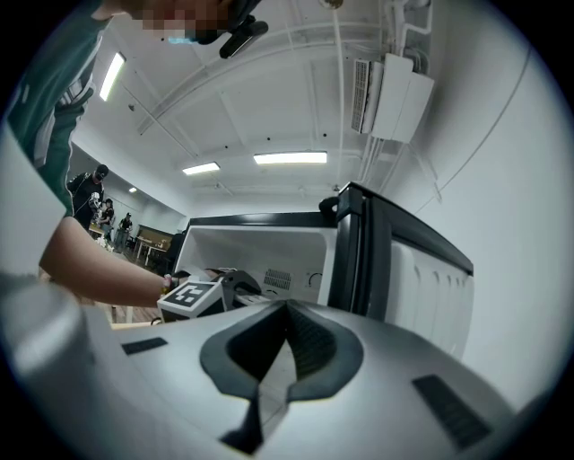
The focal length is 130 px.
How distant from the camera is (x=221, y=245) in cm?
37.5

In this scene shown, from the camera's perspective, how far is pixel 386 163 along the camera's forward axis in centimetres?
204.1

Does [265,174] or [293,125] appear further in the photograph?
[265,174]

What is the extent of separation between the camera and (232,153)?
8.894 ft

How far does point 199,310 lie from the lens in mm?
118

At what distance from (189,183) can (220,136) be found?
8.666ft

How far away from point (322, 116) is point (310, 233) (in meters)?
2.481

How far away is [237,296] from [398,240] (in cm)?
25.3

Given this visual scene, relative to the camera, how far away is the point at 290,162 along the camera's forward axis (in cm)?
208.4

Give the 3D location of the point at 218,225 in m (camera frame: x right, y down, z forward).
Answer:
(-0.134, -0.008, 0.243)

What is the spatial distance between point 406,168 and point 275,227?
2553mm

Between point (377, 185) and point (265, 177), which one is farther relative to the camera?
point (265, 177)

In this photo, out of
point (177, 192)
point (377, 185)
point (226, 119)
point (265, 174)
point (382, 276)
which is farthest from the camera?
point (177, 192)

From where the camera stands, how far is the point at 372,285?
0.245 ft

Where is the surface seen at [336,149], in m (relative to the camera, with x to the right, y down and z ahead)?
(0.875, -1.447, 2.141)

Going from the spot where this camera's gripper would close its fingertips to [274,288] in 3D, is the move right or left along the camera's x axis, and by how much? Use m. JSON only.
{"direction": "left", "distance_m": 0.031}

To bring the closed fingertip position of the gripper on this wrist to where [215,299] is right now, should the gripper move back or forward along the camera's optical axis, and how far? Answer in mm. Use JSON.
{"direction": "forward", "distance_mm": 40}

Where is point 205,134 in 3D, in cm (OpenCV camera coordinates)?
(-182.7, -213.1, 236.0)

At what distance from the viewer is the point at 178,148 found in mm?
2722

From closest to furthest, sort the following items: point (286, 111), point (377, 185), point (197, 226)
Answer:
point (197, 226)
point (286, 111)
point (377, 185)

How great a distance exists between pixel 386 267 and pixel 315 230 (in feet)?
0.275

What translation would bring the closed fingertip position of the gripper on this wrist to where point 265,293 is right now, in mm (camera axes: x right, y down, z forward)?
(-58, 133, 268)

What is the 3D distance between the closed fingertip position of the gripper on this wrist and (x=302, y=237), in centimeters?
8.2

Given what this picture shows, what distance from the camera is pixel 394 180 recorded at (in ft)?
6.691

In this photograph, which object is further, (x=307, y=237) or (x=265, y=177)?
(x=265, y=177)

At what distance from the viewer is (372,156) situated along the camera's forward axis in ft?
6.358

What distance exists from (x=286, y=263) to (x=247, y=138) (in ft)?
9.687
